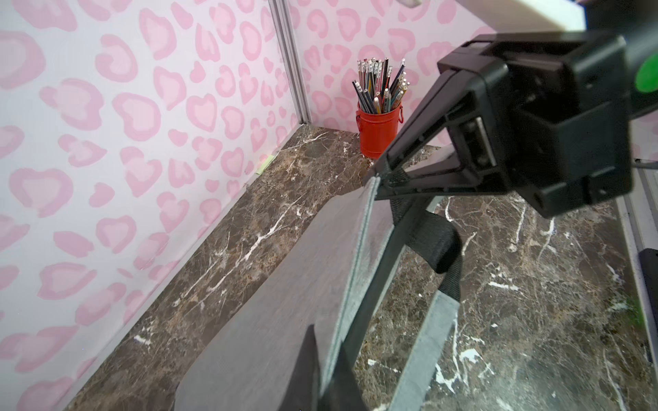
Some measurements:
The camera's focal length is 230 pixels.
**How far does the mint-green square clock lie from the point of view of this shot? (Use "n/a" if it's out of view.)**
n/a

**Distance of the spot at [385, 348] from camera < 20 centimeters?**
nope

**Tell me which of the spot at [78, 258] and the spot at [557, 205] is more distant from the lens.**
It would be the spot at [78, 258].

**Where in the image do you see a red pencil cup, and how far from the camera (in centimetres)? (Use "n/a" if it's out of view.)**
[377, 135], 53 centimeters

